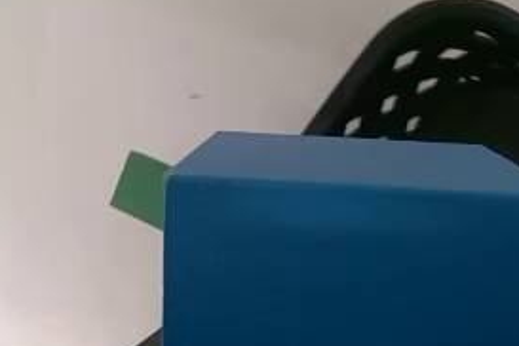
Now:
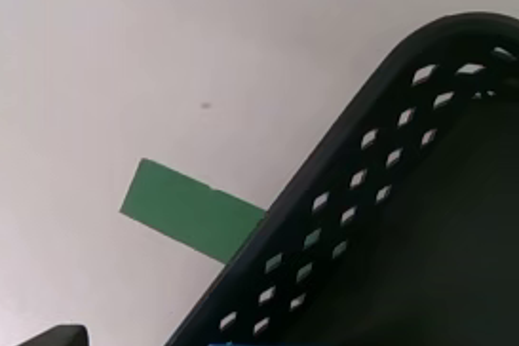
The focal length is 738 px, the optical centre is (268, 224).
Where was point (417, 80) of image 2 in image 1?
[399, 66]
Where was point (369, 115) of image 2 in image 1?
[352, 101]
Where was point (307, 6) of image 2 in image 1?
out of view
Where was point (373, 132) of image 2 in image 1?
[356, 120]
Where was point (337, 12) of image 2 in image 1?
[321, 0]
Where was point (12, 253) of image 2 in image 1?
[3, 249]
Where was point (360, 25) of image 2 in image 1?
[344, 13]
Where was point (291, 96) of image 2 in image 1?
[277, 85]
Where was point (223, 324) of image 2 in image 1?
moved
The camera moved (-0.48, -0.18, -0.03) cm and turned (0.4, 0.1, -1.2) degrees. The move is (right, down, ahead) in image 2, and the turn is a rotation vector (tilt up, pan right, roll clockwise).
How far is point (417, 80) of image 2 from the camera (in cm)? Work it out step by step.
Same point in image 1: (399, 66)
Lens distortion: small
With the camera's turn undone = (399, 66) rotated by (-0.4, -0.1, 1.2) degrees = (401, 74)
Parallax in x = 401 - 417 = -16 px
Pixels from centre = 401 - 268 = 133 px
Depth = (focal length × move right - pixels from centre × move ahead) / parallax = (738 × (-0.48) - 133 × (-0.03)) / (-16) = (-354.24 - (-3.99)) / (-16) = -350.25 / (-16) = 21.9 cm
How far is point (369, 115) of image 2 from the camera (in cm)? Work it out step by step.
Same point in image 1: (352, 101)
Lens distortion: small
With the camera's turn undone = (352, 101) rotated by (-0.4, -0.1, 1.2) degrees = (353, 108)
Parallax in x = 353 - 369 = -16 px
Pixels from centre = 353 - 268 = 85 px
Depth = (focal length × move right - pixels from centre × move ahead) / parallax = (738 × (-0.48) - 85 × (-0.03)) / (-16) = (-354.24 - (-2.55)) / (-16) = -351.69 / (-16) = 22.0 cm
